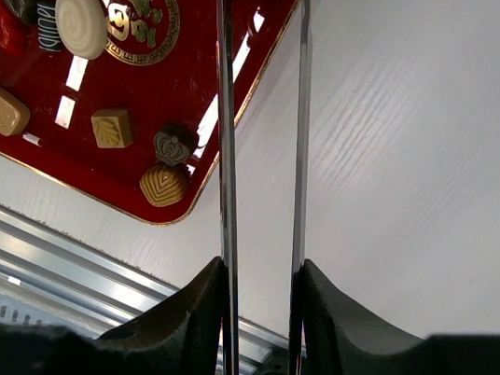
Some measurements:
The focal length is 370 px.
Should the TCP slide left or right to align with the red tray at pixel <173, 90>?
Pretty sure it's left.

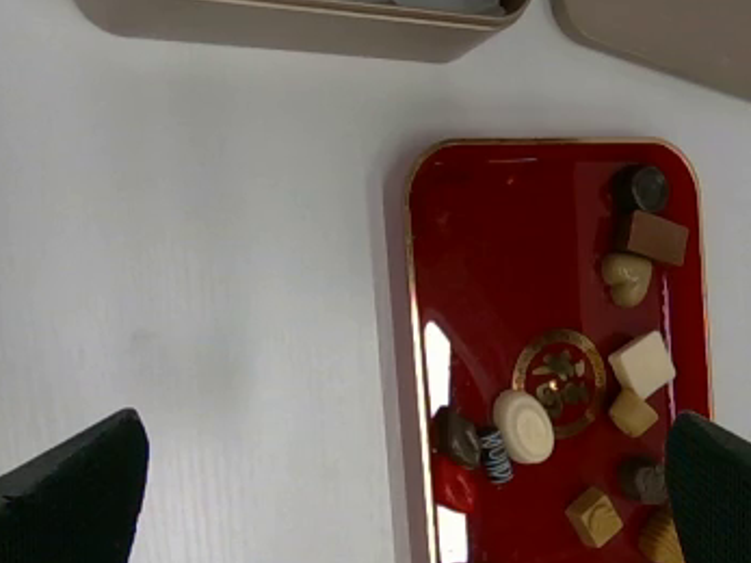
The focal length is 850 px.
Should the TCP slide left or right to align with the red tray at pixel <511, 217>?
Pretty sure it's right.

